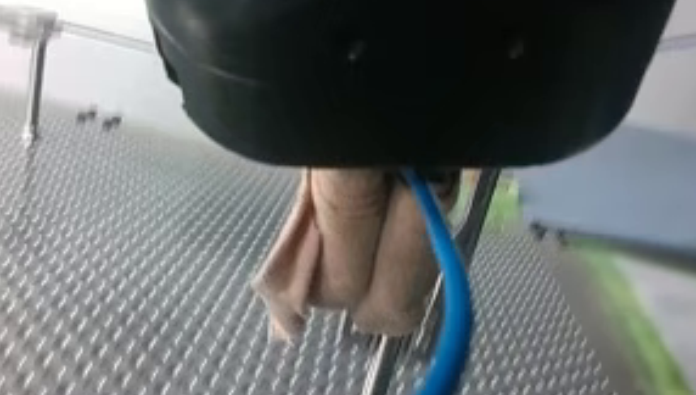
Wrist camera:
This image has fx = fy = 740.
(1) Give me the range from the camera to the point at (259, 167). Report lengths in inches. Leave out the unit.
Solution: 32.2
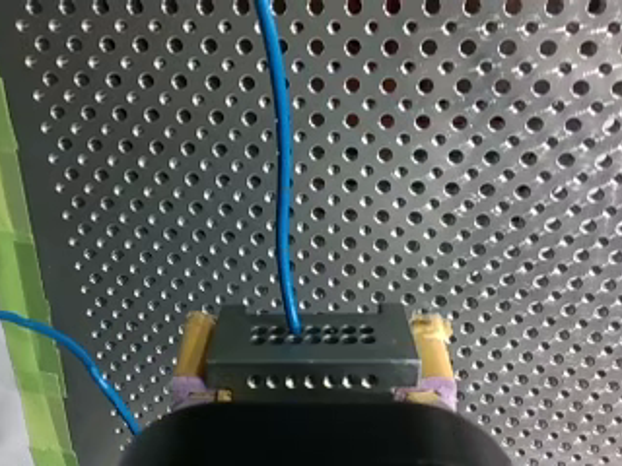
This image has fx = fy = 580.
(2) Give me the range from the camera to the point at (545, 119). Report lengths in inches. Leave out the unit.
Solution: 12.7
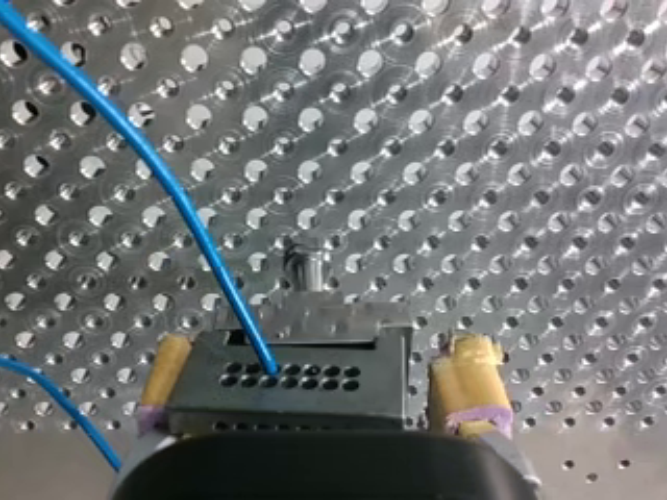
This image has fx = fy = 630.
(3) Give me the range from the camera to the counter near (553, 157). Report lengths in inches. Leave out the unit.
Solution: 9.4
